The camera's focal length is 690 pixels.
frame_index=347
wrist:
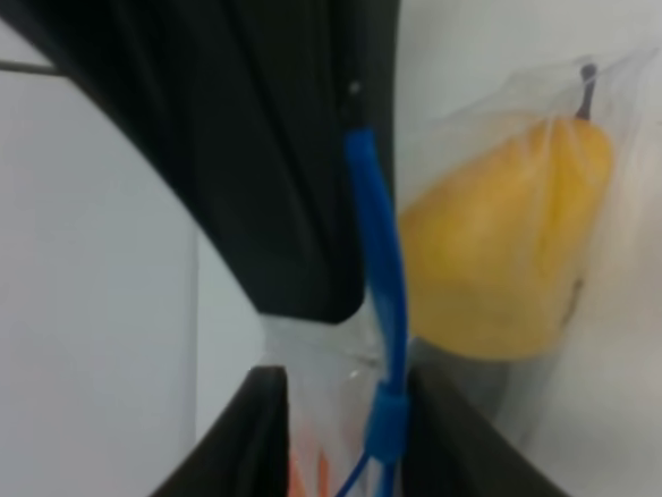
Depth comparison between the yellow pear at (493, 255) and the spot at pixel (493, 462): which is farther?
the yellow pear at (493, 255)

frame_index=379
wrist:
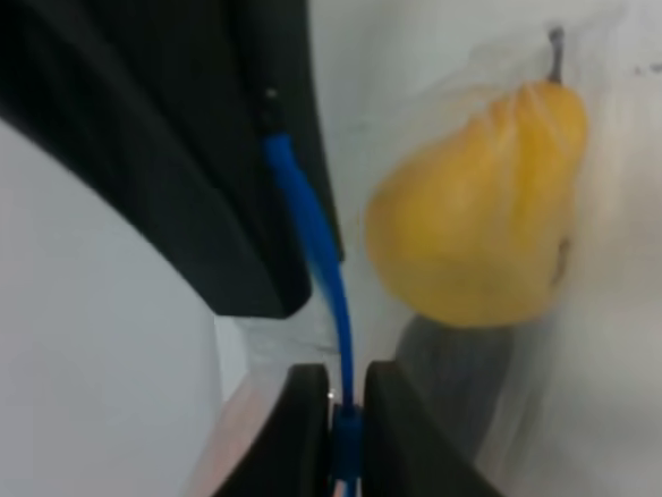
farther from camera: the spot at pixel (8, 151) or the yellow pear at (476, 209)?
the spot at pixel (8, 151)

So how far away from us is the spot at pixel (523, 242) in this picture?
approximately 18.9 cm

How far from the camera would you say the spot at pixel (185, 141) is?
approximately 8.3 cm

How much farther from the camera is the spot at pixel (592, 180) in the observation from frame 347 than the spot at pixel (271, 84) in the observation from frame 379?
9.8 cm

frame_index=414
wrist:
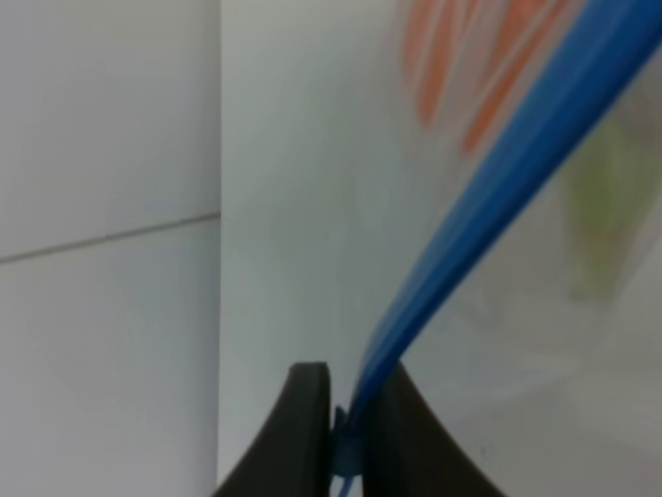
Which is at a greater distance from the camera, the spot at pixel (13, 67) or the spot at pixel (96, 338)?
the spot at pixel (96, 338)

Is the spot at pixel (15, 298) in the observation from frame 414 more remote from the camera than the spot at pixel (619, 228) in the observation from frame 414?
yes

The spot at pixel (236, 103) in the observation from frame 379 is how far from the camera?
approximately 8.5 cm

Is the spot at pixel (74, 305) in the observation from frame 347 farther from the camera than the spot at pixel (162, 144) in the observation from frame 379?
yes

